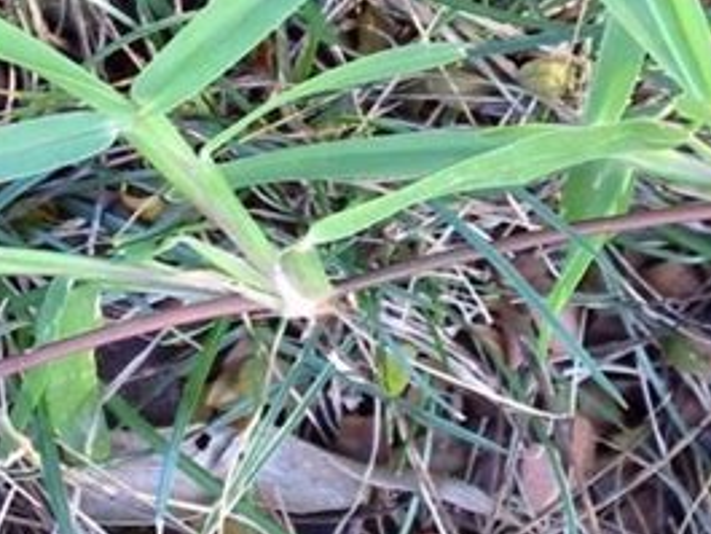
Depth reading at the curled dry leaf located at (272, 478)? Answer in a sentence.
The curled dry leaf located at (272, 478) is at a depth of 21.7 in.
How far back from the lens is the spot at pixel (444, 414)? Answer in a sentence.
Measured from the camera, the spot at pixel (444, 414) is 21.7 in away.
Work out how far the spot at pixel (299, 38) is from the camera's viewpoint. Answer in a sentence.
Judging by eye, the spot at pixel (299, 38) is 21.5 in from the camera.
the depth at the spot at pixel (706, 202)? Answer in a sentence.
The spot at pixel (706, 202) is at a depth of 18.0 in.
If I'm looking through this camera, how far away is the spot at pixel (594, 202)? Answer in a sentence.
The distance between the camera and the spot at pixel (594, 202) comes out to 18.7 in.
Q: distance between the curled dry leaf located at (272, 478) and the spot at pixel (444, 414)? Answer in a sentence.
As the crow flies, the curled dry leaf located at (272, 478) to the spot at pixel (444, 414) is 1.5 in.
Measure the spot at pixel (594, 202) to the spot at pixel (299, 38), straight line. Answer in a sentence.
The spot at pixel (594, 202) and the spot at pixel (299, 38) sit about 3.7 in from each other.
